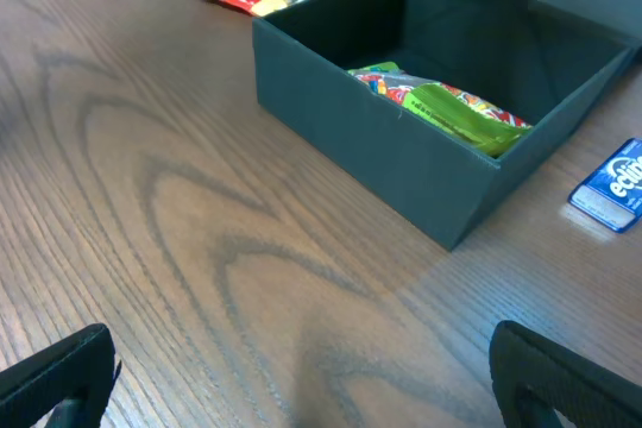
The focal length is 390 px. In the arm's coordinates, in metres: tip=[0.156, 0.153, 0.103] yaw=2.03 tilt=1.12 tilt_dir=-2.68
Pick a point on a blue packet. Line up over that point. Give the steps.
Blue packet: at (628, 182)
Going straight down, the gripper lands: below the picture
Gap right in the picture ≈ 0.227 m
Gap up in the picture ≈ 0.152 m
Picture right, in the arm's axes = (cos(yaw), sin(yaw)) = (cos(2.03), sin(2.03)) = (-0.443, 0.896)
Picture up, in the arm's axes = (-sin(yaw), cos(yaw)) = (-0.896, -0.443)
Move = gap right × picture right + gap up × picture up = 0.227 × (-0.443, 0.896) + 0.152 × (-0.896, -0.443) = (-0.237, 0.136) m
Target = tip + move = (0.156, 0.153) + (-0.237, 0.136) = (-0.081, 0.289) m
Distance to move = √((-0.237)² + 0.136²) = 0.273 m
Already lined up (within 0.02 m)? 0.273 ≥ 0.02, so no
